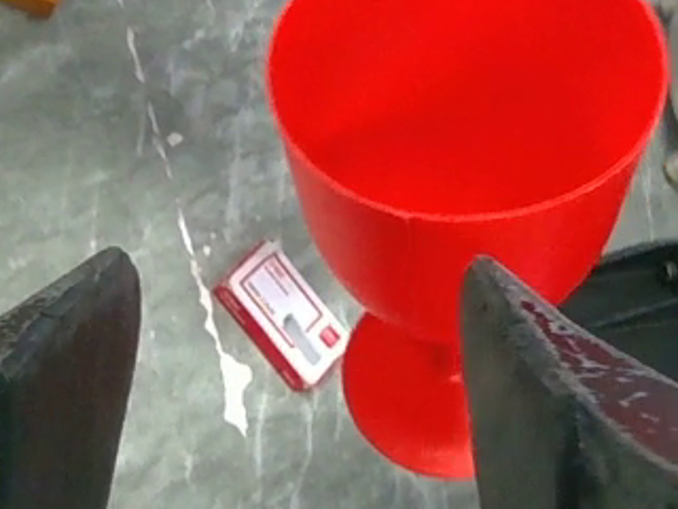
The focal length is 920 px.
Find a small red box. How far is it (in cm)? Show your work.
Position in the image: (265, 293)
Endpoints: (239, 264), (329, 370)
Size in pixels = √((329 - 239)² + (370 - 264)²) = 139 px
Actual size ≈ 7.1 cm
Depth = focal length × actual size / size in pixels = 920 × 7.1 / 139 = 47.0 cm
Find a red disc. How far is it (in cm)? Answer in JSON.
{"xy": [401, 372], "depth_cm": 31.4}
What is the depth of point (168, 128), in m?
0.475
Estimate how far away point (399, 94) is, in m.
0.251
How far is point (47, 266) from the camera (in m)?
0.417
